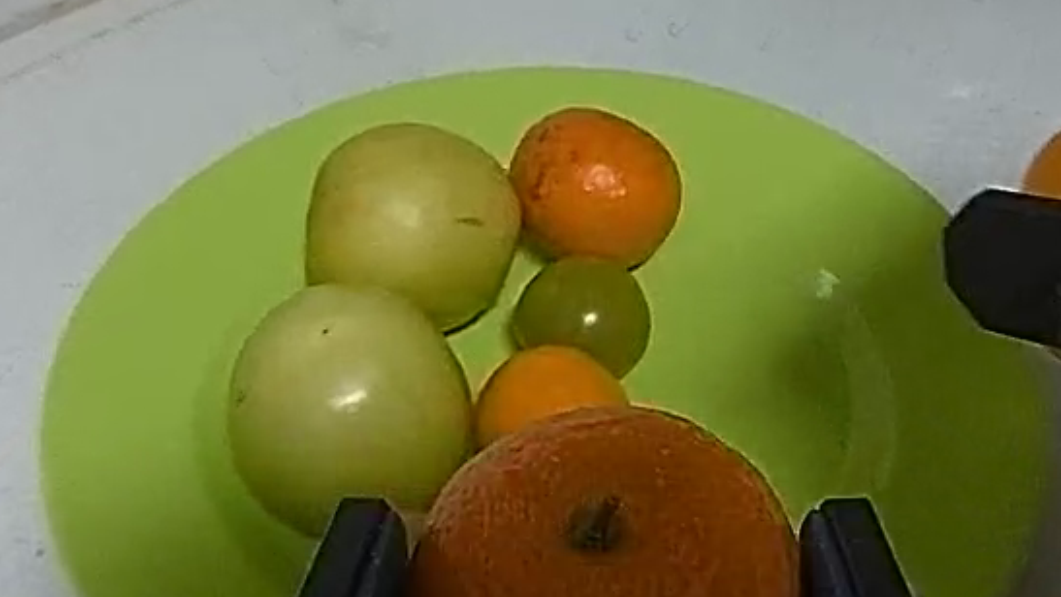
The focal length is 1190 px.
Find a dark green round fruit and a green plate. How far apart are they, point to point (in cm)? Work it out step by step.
Dark green round fruit: at (588, 303), depth ≈ 25.4 cm
Green plate: at (813, 340), depth ≈ 27.5 cm
Gap in the image plane ≈ 5.3 cm
Depth gap = 27.5 − 25.4 = 2.1 cm
Total distance = √(gap in the image plane² + depth gap²) = √(5.3² + 2.1²) = 5.7 cm
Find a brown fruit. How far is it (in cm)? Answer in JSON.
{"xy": [610, 566], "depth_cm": 10.0}
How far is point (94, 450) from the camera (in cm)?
23.0
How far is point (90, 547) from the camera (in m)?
0.21
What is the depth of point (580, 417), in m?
0.12
